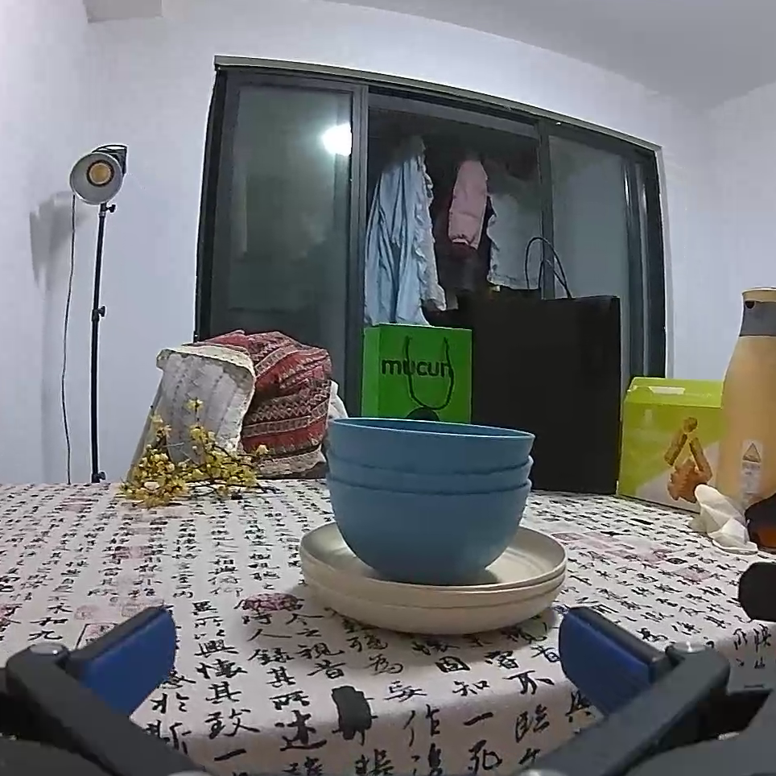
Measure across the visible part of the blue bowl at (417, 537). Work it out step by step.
Real size: about 12.7 cm
Edge pixels: (339, 530), (514, 535)
Apparent size = sqrt((514 - 339)^2 + (535 - 530)^2) = 175 px
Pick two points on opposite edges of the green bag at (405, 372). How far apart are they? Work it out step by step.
Real size: about 19.1 cm
Edge pixels: (363, 371), (471, 375)
Apparent size = sqrt((471 - 363)^2 + (375 - 371)^2) = 108 px
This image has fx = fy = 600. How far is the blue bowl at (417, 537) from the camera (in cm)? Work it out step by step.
Depth = focal length * real size / apparent size = 600 * 12.7 / 175 = 43.5 cm
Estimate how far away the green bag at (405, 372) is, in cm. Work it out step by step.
Depth = focal length * real size / apparent size = 600 * 19.1 / 108 = 106.1 cm
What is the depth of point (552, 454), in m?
1.017
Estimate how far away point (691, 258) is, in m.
2.941
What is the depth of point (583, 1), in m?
2.183
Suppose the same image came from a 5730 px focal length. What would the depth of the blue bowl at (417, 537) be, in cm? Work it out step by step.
Depth = focal length * real size / apparent size = 5730 * 12.7 / 175 = 415.8 cm
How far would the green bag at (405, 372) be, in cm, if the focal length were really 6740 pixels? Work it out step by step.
Depth = focal length * real size / apparent size = 6740 * 19.1 / 108 = 1192.0 cm
